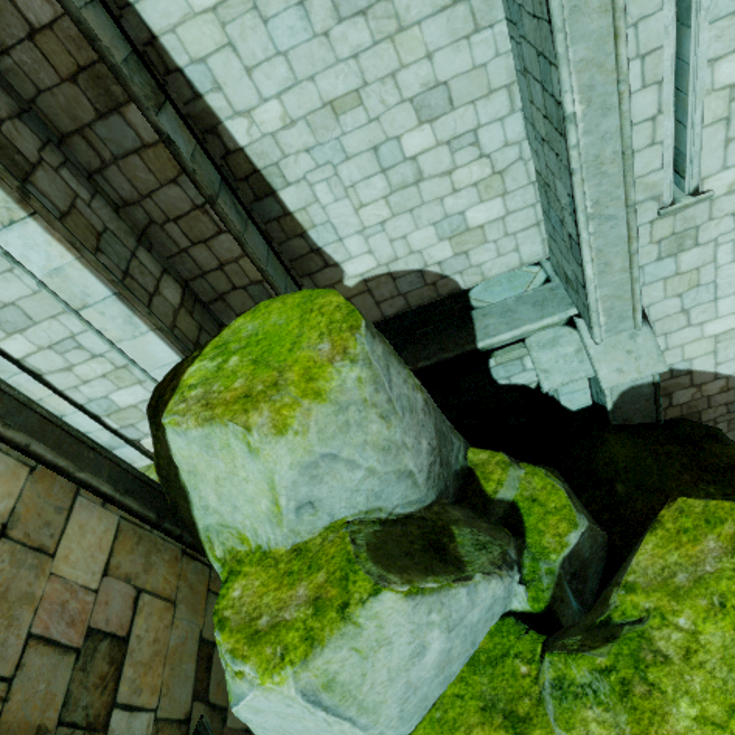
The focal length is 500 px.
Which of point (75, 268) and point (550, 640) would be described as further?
point (75, 268)

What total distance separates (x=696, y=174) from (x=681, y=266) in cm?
132

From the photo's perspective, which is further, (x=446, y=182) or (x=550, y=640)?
(x=446, y=182)

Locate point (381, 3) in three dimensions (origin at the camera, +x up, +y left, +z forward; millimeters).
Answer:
(3687, -144, 4839)

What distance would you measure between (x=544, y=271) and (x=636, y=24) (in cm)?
362

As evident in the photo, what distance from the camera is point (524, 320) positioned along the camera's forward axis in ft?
22.9

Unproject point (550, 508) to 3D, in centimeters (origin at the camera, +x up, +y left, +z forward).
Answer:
(-146, -192, 529)

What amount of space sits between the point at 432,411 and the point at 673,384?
5.22 metres

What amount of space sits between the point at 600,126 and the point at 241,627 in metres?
5.08

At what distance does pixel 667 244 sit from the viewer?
6.11 meters

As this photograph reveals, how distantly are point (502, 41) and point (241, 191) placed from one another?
3.46 m

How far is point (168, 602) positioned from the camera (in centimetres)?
424

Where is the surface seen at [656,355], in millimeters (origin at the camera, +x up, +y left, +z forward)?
(175, -3684, 6324)

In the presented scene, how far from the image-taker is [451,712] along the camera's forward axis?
13.7 feet

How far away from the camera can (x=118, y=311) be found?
5.28m

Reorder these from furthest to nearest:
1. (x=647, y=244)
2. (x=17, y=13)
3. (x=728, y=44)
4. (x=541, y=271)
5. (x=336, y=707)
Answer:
(x=541, y=271)
(x=647, y=244)
(x=728, y=44)
(x=17, y=13)
(x=336, y=707)

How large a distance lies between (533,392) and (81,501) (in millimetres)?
6820

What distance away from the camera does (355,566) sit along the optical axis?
3631 mm

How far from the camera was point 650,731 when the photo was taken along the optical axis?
324 cm

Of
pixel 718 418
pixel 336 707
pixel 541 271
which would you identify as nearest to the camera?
pixel 336 707

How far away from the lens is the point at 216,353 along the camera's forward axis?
4279 mm

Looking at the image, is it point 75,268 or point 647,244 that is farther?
point 647,244

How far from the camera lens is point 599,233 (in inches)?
207
